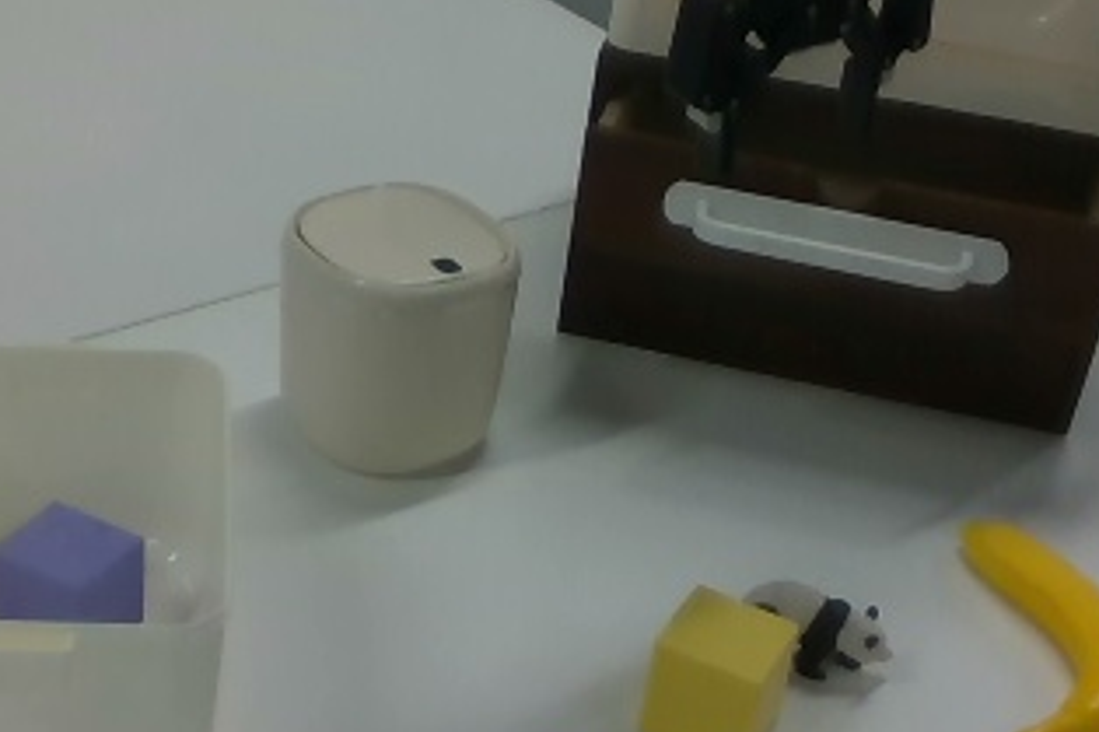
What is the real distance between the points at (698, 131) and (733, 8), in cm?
7.7
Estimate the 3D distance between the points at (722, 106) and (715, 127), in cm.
1.5
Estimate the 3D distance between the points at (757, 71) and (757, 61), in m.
0.007
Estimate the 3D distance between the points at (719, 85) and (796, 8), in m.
0.05
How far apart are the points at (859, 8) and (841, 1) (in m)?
0.01
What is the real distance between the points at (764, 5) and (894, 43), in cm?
10.4
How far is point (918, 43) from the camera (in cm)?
110.3
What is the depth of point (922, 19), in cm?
109.6
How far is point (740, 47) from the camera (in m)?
1.06
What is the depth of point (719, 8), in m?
1.02
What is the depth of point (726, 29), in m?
1.03
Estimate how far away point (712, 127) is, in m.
1.07
